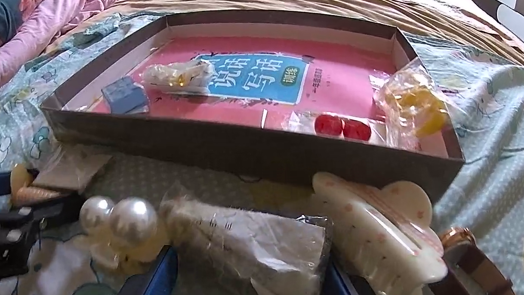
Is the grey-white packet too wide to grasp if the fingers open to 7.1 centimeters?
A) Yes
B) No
B
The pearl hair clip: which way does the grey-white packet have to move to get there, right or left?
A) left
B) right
A
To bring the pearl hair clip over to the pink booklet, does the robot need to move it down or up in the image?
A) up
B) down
A
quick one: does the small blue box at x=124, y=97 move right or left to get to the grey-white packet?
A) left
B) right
B
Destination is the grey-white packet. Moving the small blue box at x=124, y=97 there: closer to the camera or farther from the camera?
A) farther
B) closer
B
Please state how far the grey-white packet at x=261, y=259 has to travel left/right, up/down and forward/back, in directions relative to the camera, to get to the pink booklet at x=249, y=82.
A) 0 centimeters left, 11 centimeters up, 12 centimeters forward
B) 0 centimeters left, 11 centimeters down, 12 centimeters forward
A
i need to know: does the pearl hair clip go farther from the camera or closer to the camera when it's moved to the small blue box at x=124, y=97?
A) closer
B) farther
B
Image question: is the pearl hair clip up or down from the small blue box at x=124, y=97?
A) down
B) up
A
